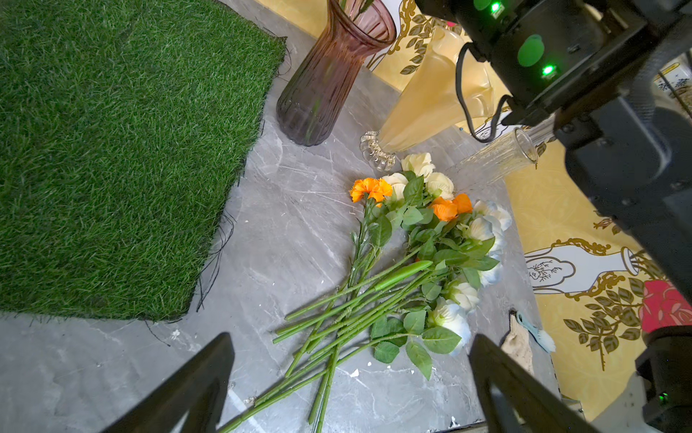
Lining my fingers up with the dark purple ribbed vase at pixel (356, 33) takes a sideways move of 1.1 cm to the right.
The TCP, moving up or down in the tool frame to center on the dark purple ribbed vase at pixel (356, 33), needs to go 13.1 cm up.
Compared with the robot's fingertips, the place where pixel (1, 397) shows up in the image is lower.
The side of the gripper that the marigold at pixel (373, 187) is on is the right.
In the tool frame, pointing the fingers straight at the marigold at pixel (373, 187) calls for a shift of 4.6 cm to the right and 7.0 cm down.
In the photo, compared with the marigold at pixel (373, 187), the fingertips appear lower.
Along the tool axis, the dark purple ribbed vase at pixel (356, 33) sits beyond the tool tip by 26.5 cm.
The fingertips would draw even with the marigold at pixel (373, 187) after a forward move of 33.6 cm.
